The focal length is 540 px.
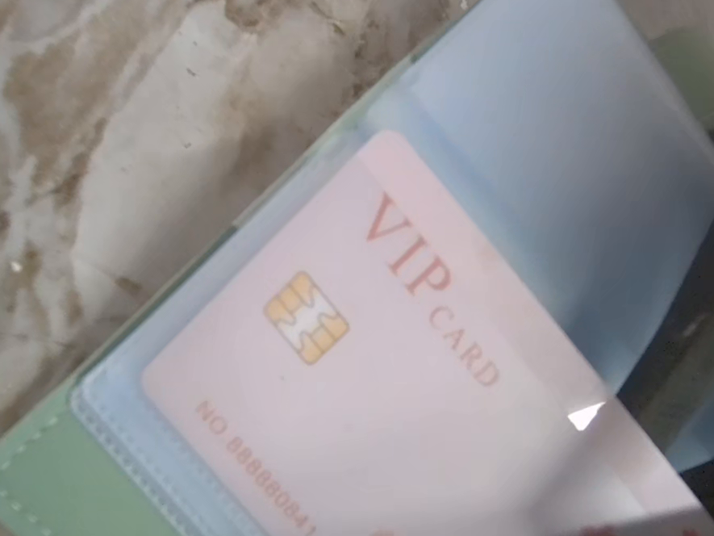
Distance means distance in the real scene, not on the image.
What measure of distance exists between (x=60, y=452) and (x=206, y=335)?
3.0 cm

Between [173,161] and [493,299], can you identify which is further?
[173,161]

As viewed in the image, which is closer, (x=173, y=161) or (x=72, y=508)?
(x=72, y=508)

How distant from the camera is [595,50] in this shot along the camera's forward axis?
0.406 ft

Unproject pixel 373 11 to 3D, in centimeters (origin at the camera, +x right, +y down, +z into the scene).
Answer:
(0.4, -6.0, 15.7)

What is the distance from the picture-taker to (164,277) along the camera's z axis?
106 millimetres

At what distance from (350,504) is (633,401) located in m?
0.047

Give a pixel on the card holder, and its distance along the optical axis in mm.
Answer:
[70,528], 80 mm

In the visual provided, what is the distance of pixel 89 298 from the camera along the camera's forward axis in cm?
9.9

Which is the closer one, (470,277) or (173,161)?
(470,277)

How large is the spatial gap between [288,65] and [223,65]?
1.6 cm

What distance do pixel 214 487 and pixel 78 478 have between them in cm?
2.2

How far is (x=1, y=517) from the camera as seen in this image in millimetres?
79

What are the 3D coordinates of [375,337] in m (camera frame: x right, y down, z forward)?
(0.003, 0.011, 0.084)

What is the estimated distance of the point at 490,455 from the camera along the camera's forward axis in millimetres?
82

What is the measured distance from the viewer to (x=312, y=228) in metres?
0.086

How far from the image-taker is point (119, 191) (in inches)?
4.29

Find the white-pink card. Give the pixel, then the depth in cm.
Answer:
[365, 411], 8.3 cm

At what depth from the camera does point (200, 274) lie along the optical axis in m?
0.086
